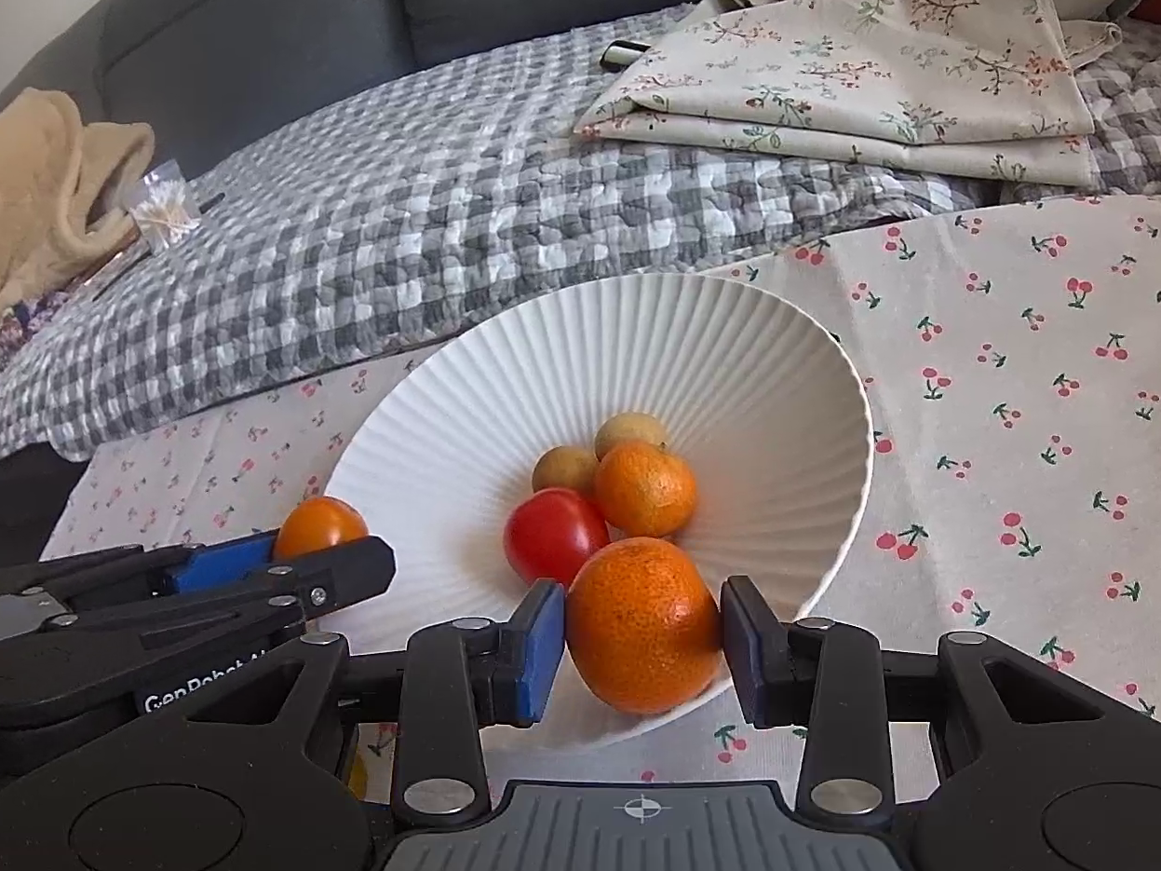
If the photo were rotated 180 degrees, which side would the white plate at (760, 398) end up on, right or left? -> Left
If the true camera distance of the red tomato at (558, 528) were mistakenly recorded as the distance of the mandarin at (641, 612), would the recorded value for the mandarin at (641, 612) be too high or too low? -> Too high
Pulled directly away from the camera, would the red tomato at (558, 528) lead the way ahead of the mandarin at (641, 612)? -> Yes
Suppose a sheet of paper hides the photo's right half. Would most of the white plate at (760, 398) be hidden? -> Yes
